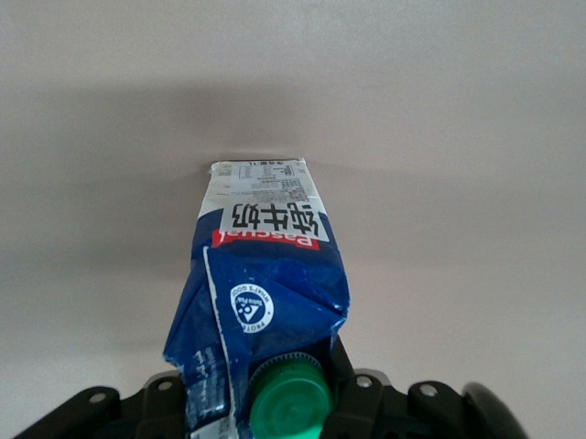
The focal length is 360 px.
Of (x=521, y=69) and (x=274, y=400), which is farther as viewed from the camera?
(x=521, y=69)

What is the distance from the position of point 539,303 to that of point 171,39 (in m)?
0.430

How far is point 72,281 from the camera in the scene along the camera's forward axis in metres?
0.324

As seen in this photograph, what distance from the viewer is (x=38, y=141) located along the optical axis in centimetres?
26.9

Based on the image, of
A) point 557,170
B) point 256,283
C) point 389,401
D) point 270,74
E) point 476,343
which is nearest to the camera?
point 389,401

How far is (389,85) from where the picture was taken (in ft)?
0.884

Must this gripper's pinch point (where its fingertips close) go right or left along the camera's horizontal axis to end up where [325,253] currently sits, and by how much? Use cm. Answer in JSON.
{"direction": "right", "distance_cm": 2.4}

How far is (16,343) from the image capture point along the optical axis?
13.78 inches

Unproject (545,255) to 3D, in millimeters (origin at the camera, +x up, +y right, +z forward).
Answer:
(-35, 249, 349)

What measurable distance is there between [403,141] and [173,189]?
193 mm

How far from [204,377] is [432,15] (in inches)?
10.72

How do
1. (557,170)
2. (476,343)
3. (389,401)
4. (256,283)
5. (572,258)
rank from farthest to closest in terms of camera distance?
(476,343) > (572,258) > (557,170) > (256,283) > (389,401)

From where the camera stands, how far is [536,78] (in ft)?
0.901

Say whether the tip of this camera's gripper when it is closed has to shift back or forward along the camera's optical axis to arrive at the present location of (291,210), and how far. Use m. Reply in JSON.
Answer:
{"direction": "forward", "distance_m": 0.026}

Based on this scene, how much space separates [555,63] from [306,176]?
0.700 feet

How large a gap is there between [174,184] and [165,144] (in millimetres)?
34

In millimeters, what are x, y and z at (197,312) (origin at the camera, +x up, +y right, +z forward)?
(-33, -35, 126)

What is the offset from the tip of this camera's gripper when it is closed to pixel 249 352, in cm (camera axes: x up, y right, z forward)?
(1.4, -0.5, -4.1)

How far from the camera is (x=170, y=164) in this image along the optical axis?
284 mm

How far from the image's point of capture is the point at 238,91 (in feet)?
0.866

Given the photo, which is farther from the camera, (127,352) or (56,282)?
(127,352)

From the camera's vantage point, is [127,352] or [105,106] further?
[127,352]

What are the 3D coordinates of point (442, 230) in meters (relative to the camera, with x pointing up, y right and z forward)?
(-0.008, 0.137, 0.328)

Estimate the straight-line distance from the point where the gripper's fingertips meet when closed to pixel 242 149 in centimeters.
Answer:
17.0

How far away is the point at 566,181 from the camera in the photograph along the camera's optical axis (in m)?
0.315

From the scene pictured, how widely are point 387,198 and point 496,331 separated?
0.217 metres

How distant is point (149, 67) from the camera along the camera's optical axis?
0.829 feet
